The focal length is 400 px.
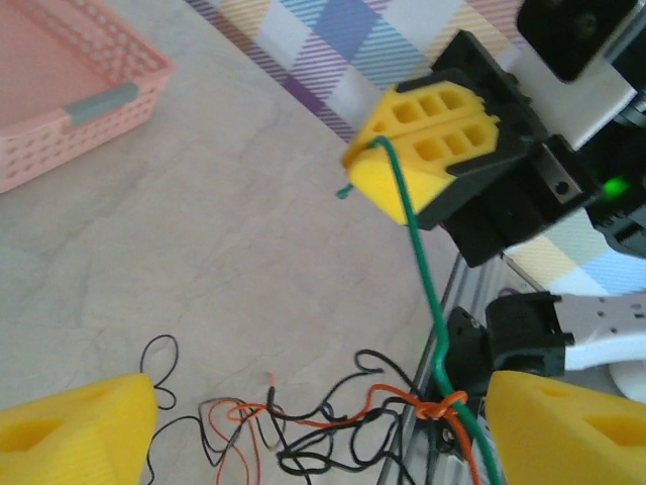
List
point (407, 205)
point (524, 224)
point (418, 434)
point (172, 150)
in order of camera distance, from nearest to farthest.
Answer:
point (407, 205) < point (524, 224) < point (418, 434) < point (172, 150)

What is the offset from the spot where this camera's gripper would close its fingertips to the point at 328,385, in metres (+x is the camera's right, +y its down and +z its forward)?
(0.011, 0.109, 0.310)

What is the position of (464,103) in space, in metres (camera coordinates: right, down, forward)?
(0.063, -0.060, 0.167)

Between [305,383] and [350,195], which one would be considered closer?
[305,383]

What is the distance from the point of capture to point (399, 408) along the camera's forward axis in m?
0.430

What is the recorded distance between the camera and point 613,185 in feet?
0.808

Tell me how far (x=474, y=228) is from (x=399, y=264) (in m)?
0.364

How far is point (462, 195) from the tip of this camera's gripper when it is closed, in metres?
0.116

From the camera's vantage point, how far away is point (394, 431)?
41.1cm

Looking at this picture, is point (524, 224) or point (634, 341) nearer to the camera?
point (524, 224)

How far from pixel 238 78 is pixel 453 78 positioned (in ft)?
1.690

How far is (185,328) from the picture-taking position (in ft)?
1.187

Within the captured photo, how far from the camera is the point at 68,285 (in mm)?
332

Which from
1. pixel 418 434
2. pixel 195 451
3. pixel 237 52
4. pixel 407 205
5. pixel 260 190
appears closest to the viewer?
pixel 407 205

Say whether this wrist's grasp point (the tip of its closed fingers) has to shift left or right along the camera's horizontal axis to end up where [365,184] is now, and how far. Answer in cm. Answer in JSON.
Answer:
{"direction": "right", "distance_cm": 1.9}

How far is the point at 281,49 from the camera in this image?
2.336ft

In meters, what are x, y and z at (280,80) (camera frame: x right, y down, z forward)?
(-0.070, -0.308, 0.746)

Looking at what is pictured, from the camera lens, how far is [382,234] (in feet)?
1.906

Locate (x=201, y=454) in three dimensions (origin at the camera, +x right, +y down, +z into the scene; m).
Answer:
(-0.092, 0.167, 0.313)

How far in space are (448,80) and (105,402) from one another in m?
0.172

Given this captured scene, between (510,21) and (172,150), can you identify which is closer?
(172,150)

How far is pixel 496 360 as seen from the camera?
0.402m

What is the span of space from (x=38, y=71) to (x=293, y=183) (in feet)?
1.030

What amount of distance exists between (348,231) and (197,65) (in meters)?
0.334

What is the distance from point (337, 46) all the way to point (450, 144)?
0.582m

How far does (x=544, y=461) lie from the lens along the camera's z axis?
0.235ft

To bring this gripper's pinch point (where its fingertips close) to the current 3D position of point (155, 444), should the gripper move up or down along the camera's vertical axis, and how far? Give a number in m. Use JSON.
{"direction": "down", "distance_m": 0.118}
